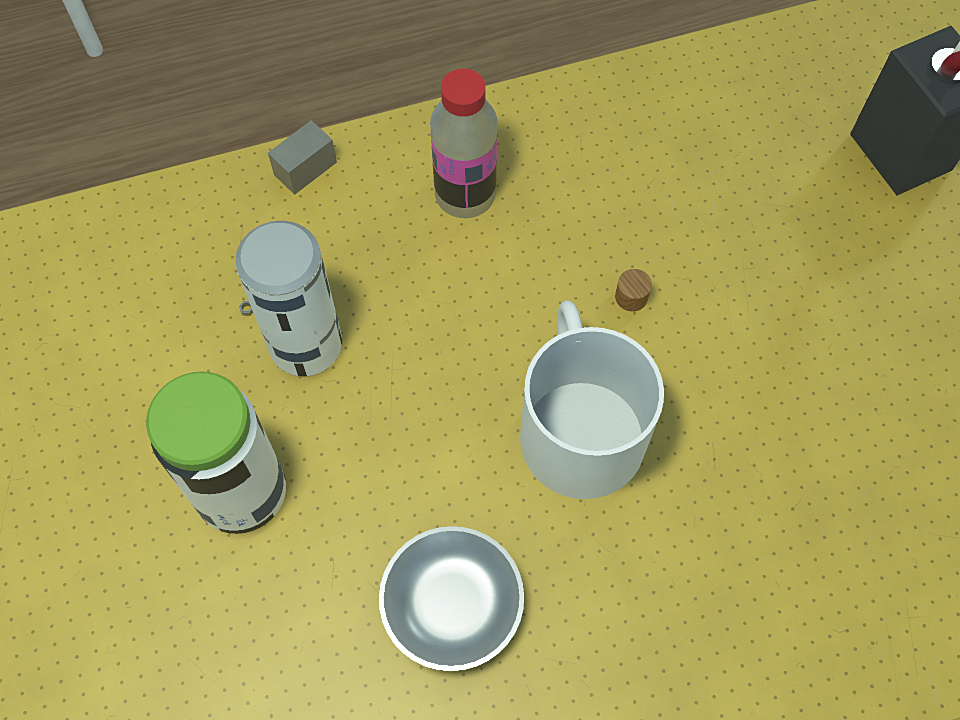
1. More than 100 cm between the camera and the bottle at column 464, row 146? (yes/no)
No
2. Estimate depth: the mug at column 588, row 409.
Approx. 81.1 cm
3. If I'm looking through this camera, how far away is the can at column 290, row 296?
Approx. 71.2 cm
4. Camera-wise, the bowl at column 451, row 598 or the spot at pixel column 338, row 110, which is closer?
The bowl at column 451, row 598
